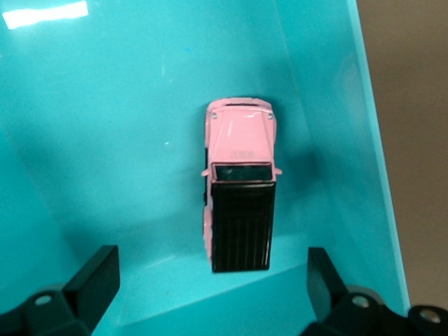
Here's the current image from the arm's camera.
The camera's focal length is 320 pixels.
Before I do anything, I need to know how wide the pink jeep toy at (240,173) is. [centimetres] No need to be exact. Somewhere near 5 centimetres.
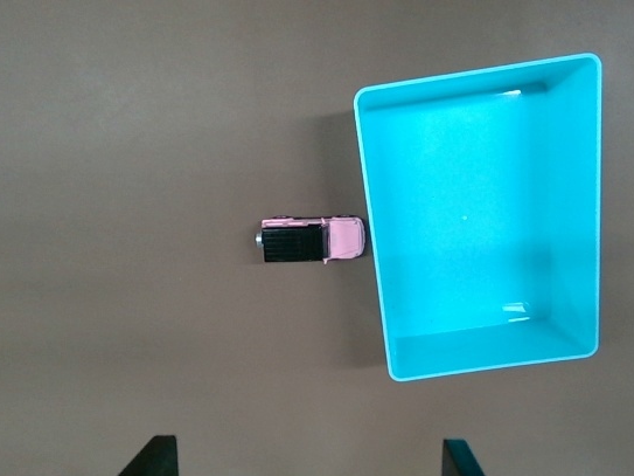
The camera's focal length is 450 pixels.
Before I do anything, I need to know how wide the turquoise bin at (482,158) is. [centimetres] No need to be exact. Somewhere near 25 centimetres.
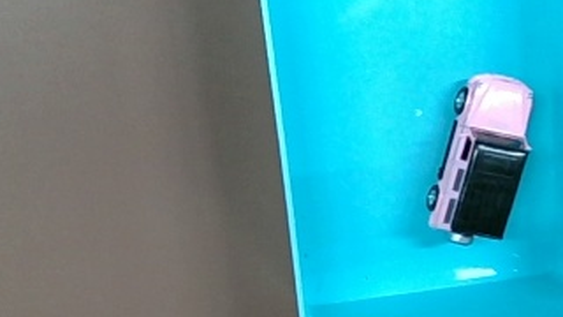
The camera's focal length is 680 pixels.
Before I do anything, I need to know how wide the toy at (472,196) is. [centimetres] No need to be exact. Somewhere near 6 centimetres.
